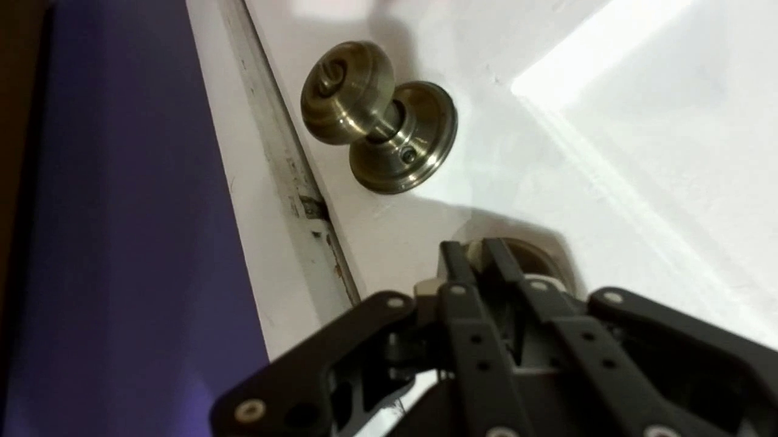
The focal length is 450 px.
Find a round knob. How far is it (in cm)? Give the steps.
Pixel: (349, 82)
Edges: (340, 44), (354, 141)
Apparent size = √((354 - 340)² + (141 - 44)²) = 98 px
Real size ≈ 4.6 cm
Distance from the camera = focal length · real size / apparent size = 450 · 4.6 / 98 = 21.1 cm
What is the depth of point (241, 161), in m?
0.294
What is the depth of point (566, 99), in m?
0.219
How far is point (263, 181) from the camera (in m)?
0.274
